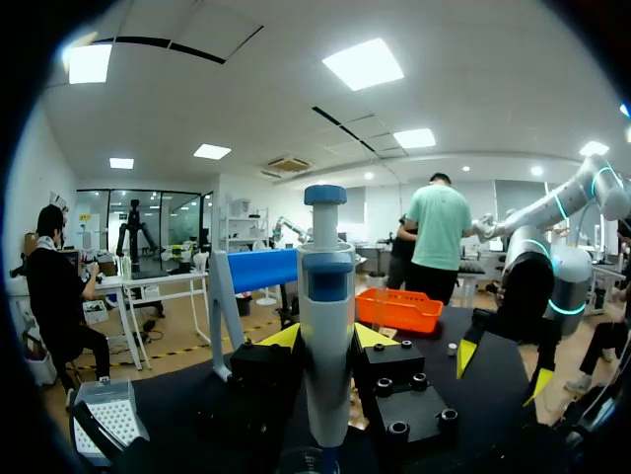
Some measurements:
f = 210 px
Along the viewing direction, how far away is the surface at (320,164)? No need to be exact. Approx. 4.32 m
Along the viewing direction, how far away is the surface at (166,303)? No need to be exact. Approx. 2.54 m
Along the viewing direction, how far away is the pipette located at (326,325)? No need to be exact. Approx. 0.09 m
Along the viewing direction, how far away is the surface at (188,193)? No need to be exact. Approx. 4.79 m
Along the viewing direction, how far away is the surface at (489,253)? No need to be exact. Approx. 3.55 m
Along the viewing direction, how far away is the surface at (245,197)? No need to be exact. Approx. 4.88 m
